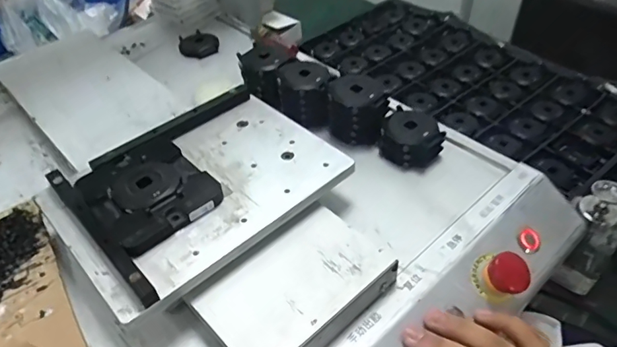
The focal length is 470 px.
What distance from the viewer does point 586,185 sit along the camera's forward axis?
0.58 meters

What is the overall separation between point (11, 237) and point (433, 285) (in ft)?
1.05

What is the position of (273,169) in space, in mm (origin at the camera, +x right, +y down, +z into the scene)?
(-27, -3, 369)

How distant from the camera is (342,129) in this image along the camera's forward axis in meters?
0.44

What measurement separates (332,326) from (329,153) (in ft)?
0.45

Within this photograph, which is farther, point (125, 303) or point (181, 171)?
point (181, 171)

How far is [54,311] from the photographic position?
1.065 ft

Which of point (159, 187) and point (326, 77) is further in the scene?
point (326, 77)

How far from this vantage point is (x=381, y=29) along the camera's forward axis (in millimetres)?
849

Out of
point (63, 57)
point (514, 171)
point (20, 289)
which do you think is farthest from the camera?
point (63, 57)

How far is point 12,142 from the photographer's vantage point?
470 millimetres

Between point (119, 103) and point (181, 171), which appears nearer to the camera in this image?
point (181, 171)

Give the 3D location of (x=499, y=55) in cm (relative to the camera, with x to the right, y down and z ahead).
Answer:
(31.7, -19.6, 78.6)

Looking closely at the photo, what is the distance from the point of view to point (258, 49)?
484 millimetres

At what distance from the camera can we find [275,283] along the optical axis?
0.31 meters

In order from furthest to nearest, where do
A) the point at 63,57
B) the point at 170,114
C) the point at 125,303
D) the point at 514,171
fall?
1. the point at 63,57
2. the point at 170,114
3. the point at 514,171
4. the point at 125,303

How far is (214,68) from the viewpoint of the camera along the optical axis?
1.800 ft

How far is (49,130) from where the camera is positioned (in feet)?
1.47

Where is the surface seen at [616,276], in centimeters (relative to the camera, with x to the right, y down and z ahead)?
(32.5, 10.8, 50.0)

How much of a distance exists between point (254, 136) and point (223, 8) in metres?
0.31

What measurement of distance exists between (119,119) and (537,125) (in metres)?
0.54

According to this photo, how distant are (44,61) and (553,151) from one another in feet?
2.07

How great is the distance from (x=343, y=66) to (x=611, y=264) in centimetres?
47.4
